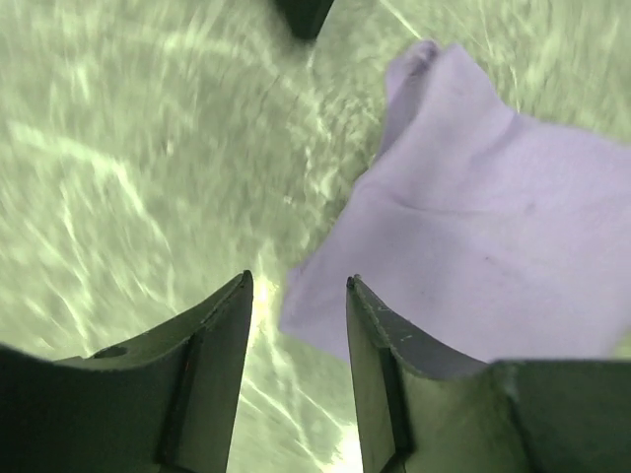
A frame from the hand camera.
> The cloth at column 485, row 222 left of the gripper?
No
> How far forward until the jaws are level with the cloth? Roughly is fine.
10 centimetres
